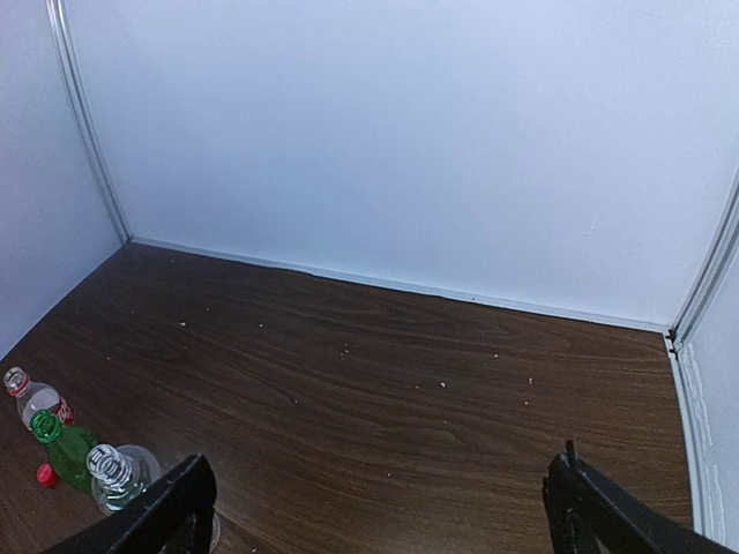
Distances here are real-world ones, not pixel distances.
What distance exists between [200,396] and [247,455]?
0.118m

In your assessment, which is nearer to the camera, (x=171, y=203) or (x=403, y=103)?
(x=403, y=103)

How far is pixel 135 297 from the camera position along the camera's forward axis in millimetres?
639

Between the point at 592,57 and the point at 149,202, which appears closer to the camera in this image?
the point at 592,57

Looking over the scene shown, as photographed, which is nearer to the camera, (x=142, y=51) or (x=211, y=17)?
(x=211, y=17)

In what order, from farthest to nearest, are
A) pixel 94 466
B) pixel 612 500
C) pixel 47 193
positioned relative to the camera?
pixel 47 193 > pixel 94 466 > pixel 612 500

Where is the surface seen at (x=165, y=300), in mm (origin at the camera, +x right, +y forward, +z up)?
(-370, 626, -45)

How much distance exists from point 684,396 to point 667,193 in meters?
0.274

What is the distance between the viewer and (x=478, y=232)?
54.2 cm

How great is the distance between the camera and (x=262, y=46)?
1.566 ft

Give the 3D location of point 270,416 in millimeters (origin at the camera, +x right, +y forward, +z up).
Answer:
(-125, 440, -170)

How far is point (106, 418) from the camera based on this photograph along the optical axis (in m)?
0.428

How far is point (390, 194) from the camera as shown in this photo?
1.821 ft

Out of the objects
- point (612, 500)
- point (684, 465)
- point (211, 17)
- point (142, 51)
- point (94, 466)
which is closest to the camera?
point (612, 500)

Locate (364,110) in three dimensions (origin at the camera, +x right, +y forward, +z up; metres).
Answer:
(-0.014, 0.493, 0.220)

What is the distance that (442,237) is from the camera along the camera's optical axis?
0.567 meters

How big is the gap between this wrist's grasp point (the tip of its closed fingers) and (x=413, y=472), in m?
0.324

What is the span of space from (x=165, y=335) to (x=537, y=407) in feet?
1.793

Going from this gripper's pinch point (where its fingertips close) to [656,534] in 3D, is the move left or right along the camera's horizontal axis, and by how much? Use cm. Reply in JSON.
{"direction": "right", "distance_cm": 5.1}

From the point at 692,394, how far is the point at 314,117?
66.3cm

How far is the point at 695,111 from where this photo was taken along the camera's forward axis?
0.337 metres

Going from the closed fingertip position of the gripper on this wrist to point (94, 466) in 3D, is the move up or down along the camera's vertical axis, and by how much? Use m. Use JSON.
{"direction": "down", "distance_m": 0.087}

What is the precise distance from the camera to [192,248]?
0.758 metres

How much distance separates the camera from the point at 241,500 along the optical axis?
1.154 feet

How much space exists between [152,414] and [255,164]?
410 millimetres

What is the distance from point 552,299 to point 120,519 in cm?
59.9

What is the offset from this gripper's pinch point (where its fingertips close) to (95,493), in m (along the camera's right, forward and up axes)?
(-0.221, 0.127, -0.117)
